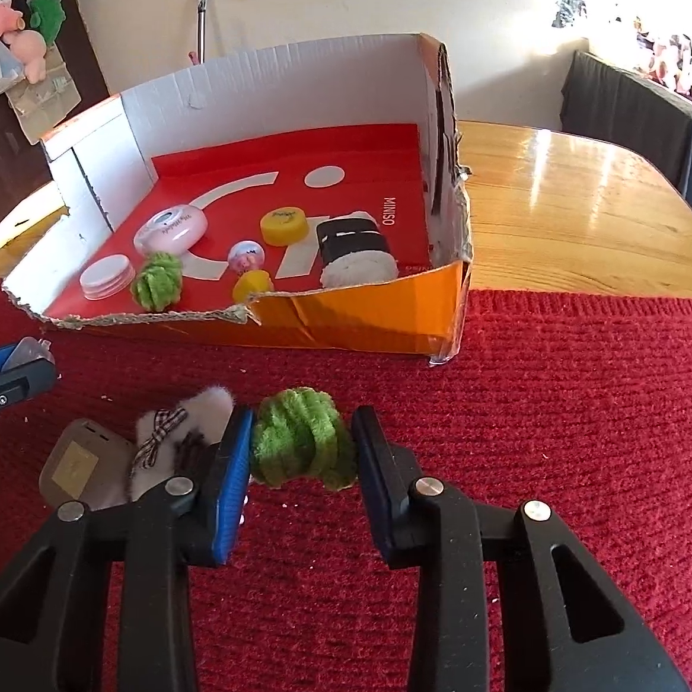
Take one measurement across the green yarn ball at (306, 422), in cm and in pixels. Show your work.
Real size ≈ 2.8 cm
Edges: (303, 477), (308, 387)
Apparent size = √((308 - 303)² + (477 - 387)²) = 90 px
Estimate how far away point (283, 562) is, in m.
0.110
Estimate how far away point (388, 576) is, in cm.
10.0
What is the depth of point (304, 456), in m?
0.102
